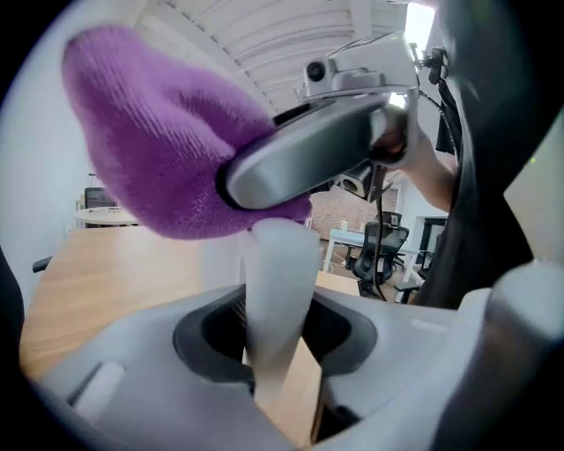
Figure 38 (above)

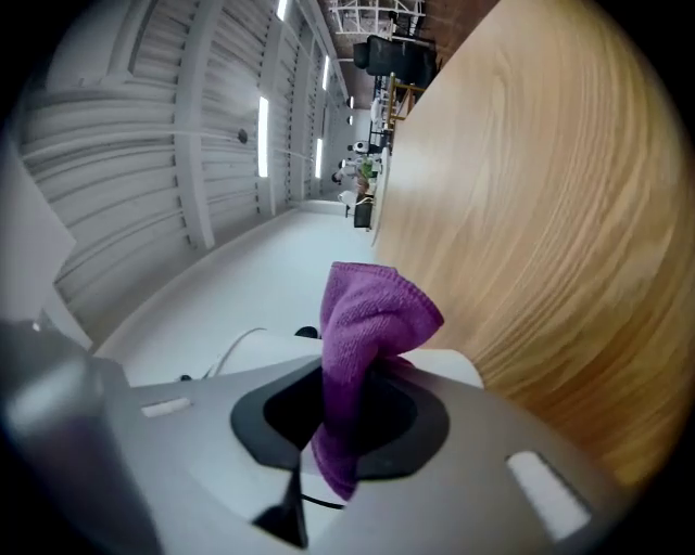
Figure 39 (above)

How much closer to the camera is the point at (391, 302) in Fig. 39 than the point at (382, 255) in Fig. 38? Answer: 1.15 m
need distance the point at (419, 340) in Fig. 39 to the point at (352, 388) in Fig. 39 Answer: Around 0.04 m
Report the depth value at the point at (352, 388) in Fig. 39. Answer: Around 0.07 m
